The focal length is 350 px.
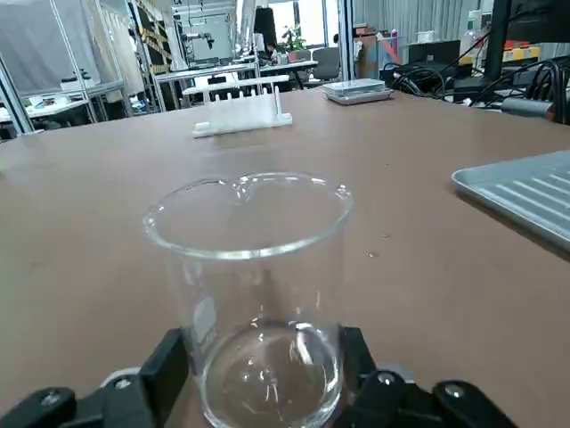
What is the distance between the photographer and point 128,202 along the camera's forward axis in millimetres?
440

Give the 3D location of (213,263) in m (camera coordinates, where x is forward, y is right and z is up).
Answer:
(0.149, -0.031, -0.021)

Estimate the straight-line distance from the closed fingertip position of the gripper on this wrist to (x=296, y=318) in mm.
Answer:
38

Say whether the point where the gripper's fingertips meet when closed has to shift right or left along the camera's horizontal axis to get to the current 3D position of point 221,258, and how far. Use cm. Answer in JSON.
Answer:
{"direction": "left", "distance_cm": 1.8}

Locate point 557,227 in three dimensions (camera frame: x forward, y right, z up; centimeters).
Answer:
(26.3, 20.9, -0.9)

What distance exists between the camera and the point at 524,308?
0.198 meters

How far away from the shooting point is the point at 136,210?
410mm

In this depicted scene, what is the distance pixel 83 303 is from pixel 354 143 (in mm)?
444

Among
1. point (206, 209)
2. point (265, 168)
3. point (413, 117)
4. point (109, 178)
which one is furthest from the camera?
point (413, 117)

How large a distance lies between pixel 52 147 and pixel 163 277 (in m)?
0.829

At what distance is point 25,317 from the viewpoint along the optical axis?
247mm

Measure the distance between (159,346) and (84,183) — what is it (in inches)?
20.15

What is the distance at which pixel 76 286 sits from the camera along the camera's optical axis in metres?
0.276

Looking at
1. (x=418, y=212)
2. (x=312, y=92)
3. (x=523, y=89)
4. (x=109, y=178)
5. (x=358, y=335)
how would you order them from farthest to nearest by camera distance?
(x=312, y=92), (x=523, y=89), (x=109, y=178), (x=418, y=212), (x=358, y=335)

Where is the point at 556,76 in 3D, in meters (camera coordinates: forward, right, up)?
(0.537, 0.423, 0.218)

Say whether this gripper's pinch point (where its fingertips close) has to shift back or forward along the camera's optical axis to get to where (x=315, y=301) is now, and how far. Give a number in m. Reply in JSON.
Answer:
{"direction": "forward", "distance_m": 0.054}

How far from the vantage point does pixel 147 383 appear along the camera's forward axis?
0.108 m

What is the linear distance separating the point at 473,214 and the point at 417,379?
0.188 meters

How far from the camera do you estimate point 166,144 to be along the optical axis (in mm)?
732

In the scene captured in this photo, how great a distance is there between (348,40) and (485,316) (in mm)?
1265

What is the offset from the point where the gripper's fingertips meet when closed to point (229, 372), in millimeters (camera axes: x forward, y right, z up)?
(12, -19, -22)

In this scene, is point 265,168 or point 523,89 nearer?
point 265,168

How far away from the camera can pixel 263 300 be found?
184mm

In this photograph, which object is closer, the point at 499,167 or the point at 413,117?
the point at 499,167

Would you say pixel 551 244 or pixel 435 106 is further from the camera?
pixel 435 106

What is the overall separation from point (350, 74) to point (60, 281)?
1242 millimetres

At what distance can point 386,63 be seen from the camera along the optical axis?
1.142 metres
